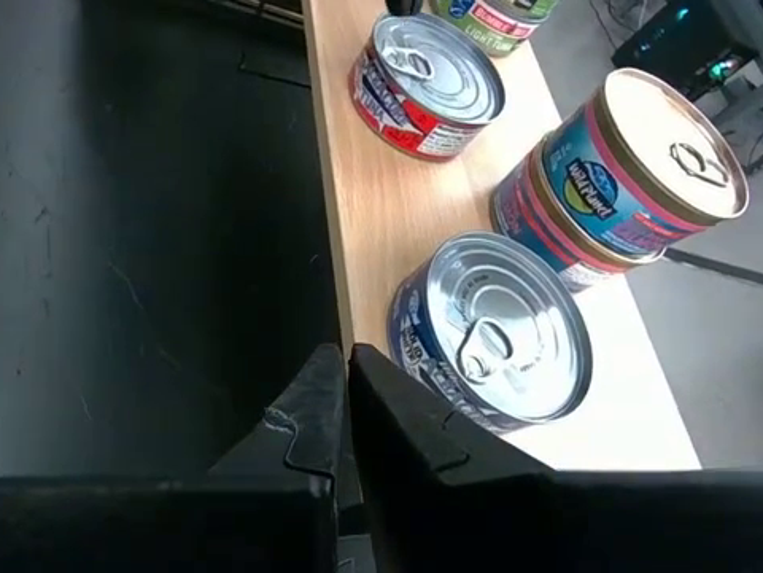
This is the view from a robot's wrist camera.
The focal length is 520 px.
Input: Pulled directly away from the camera, would the blue-labelled can seen at <642, 166> lead the way ahead of the green-labelled can seen at <496, 24>?
Output: no
Input: Assuming they are the same real size, which would fill more of this camera's frame, the blue-labelled can seen at <642, 166> or the green-labelled can seen at <496, 24>?
Output: the blue-labelled can
Input: Would the green-labelled can seen at <496, 24> be right of centre in a horizontally flipped copy of this image?
Output: no
